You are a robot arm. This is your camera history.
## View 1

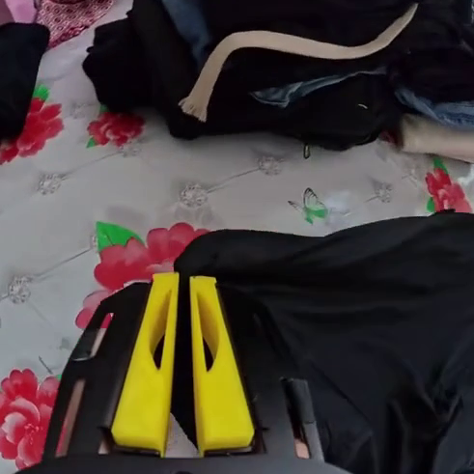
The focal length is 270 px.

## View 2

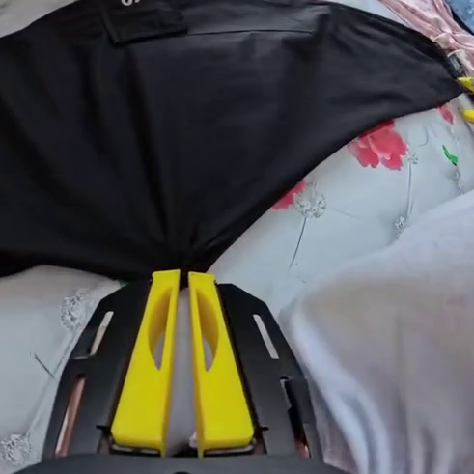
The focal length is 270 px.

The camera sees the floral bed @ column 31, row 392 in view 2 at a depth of 112 millimetres.
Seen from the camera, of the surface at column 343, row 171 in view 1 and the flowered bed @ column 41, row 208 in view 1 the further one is the surface at column 343, row 171 in view 1.
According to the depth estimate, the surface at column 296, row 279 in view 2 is 186 millimetres from the camera.
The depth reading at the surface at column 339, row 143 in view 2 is 245 millimetres.
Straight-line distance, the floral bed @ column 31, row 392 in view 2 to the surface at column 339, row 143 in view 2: 312 millimetres.
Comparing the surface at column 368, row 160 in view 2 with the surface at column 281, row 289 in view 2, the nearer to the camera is the surface at column 281, row 289 in view 2.
